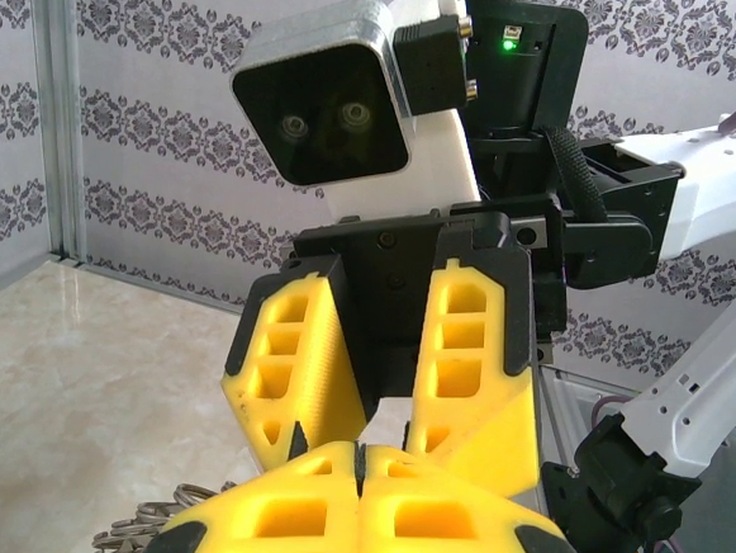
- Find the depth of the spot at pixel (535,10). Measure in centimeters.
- Roughly 19.3 cm
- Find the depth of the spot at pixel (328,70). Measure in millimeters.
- Roughly 124 mm
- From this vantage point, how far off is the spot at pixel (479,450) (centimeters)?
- Roughly 10.4 cm
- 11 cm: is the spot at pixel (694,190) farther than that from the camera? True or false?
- True
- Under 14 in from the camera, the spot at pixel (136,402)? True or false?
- False
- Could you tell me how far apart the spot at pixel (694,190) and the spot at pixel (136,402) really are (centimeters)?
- Roughly 52.5 cm
